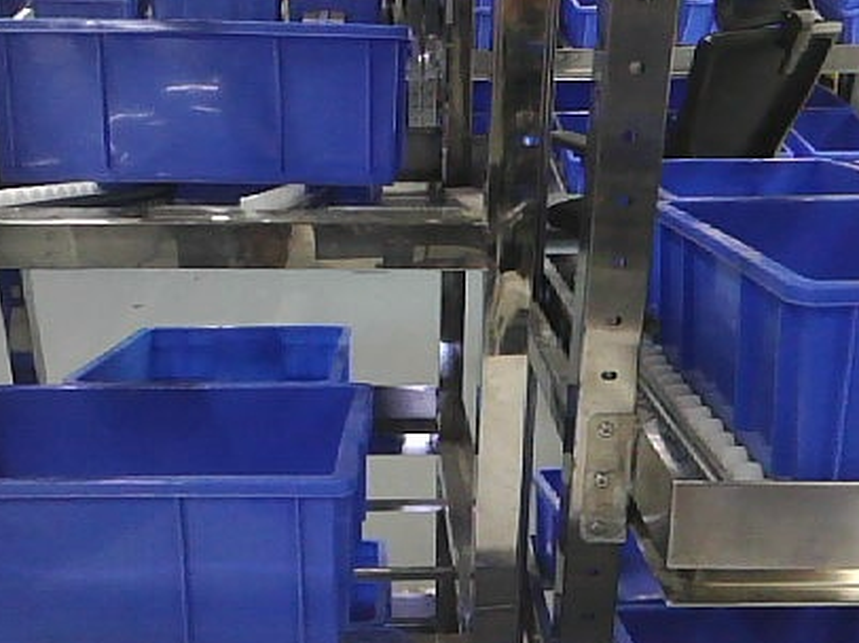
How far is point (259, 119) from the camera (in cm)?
115.0
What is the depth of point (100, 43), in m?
1.134
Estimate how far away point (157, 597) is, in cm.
90.2
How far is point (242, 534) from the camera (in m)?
0.890
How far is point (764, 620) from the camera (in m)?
1.375
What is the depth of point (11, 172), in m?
1.176
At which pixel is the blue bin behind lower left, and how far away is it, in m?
(208, 352), 1.616 m
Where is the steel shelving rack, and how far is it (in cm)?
(699, 538), 77.2 cm
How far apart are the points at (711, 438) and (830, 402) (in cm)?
18.3
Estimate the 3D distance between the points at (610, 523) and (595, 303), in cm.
20.6
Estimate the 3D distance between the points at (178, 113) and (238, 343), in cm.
52.3
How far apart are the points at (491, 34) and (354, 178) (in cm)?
46.5
